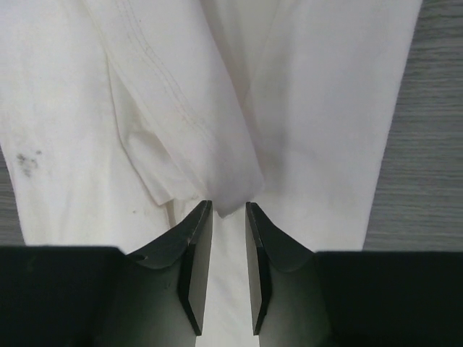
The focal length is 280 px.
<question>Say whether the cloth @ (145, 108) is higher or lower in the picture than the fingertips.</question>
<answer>The cloth @ (145, 108) is higher in the picture.</answer>
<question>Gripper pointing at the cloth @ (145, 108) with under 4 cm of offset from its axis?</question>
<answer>no</answer>
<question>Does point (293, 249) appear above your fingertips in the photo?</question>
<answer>No.</answer>
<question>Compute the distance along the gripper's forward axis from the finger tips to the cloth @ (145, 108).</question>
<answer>Close to 3.5 cm.</answer>
